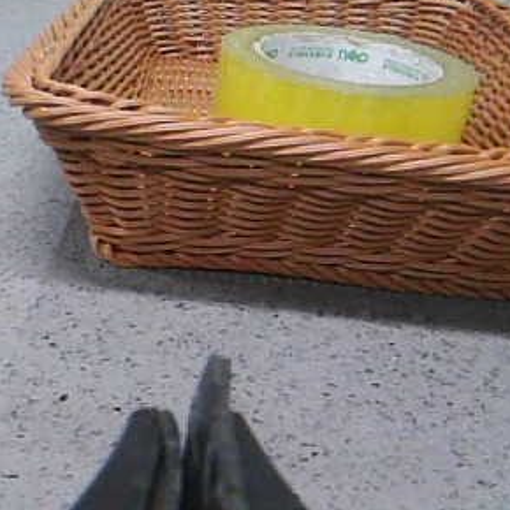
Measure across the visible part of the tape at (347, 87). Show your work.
Physical size ≈ 10.4 cm
Edges: (218, 64), (473, 97)
Apparent size = √((473 - 218)² + (97 - 64)²) = 257 px
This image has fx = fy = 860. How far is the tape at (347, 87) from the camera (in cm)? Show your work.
Depth = focal length · physical size / apparent size = 860 · 10.4 / 257 = 34.8 cm
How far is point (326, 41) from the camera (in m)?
0.409
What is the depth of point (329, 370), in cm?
27.1
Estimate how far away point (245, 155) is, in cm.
26.5
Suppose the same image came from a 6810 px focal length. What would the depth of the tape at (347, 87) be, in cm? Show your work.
Depth = focal length · physical size / apparent size = 6810 · 10.4 / 257 = 275.6 cm
